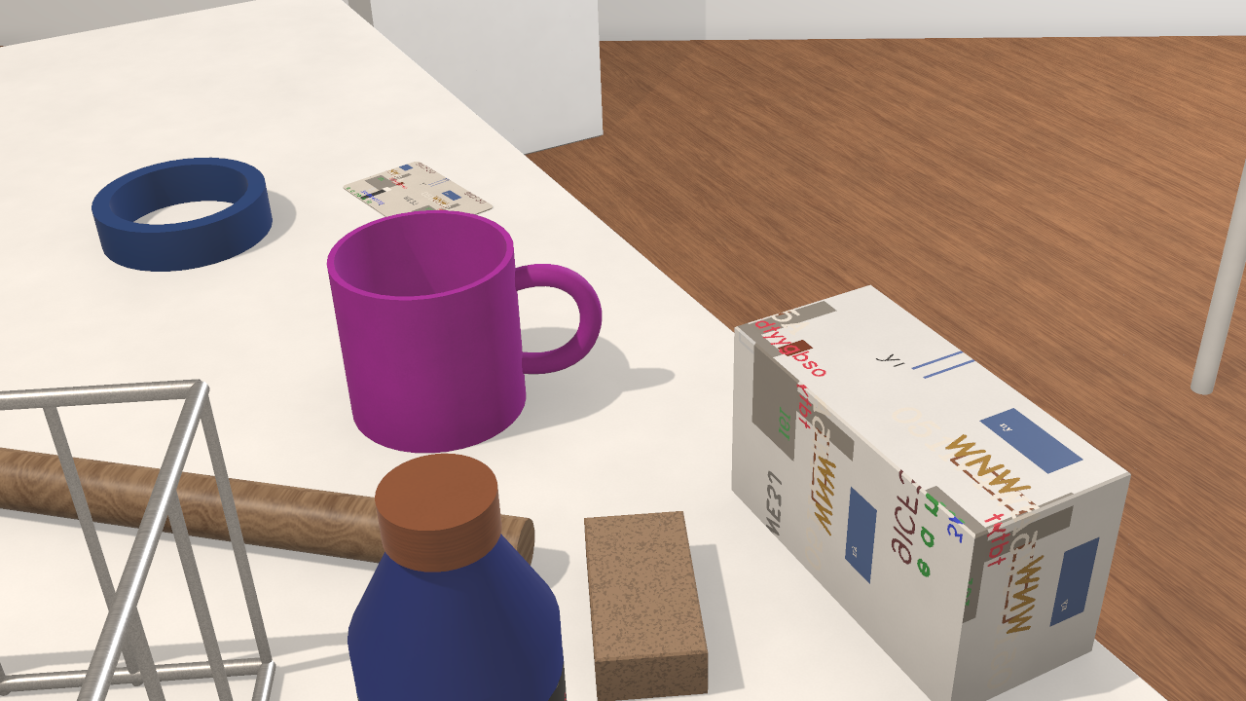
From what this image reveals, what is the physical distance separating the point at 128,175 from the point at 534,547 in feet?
1.299

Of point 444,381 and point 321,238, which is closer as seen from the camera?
point 444,381

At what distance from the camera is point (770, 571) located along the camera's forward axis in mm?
516

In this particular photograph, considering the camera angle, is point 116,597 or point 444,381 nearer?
point 116,597

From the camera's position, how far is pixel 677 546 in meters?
0.498

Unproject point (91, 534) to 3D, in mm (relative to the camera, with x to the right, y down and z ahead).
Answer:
(-174, 60, 437)

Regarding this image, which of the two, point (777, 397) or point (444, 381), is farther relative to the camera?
point (444, 381)

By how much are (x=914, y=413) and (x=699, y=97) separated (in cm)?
227.5

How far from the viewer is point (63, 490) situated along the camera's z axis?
0.538 meters

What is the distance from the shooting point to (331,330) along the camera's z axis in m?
0.673

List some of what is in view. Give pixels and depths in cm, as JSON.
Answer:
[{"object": "box", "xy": [644, 608], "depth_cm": 47.1}, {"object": "card", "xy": [415, 192], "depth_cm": 80.1}]

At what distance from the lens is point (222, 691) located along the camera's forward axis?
0.415m

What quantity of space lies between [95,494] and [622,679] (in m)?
0.231

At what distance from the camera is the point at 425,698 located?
12.95 inches

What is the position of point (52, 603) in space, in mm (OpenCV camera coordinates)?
(-219, 97, 513)

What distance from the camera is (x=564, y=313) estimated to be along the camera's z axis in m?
0.680

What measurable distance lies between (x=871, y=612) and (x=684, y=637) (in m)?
0.071

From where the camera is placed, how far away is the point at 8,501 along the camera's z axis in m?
0.546
